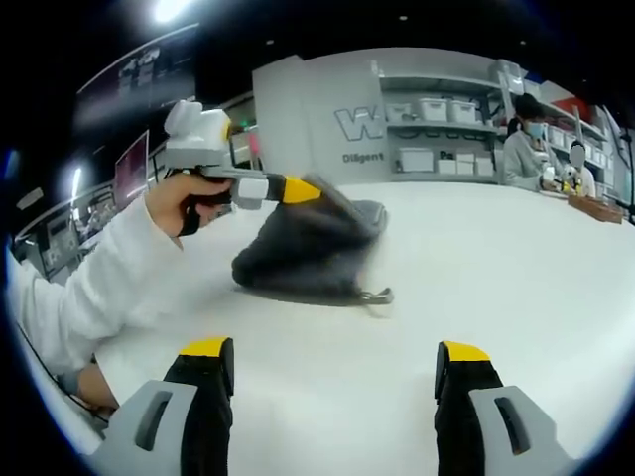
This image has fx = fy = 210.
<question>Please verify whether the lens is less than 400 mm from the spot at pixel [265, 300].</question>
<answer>yep</answer>
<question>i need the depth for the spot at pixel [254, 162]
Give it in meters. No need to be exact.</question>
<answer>Its depth is about 2.51 m.</answer>
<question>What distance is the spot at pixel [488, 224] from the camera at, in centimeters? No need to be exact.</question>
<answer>35 cm, roughly.</answer>
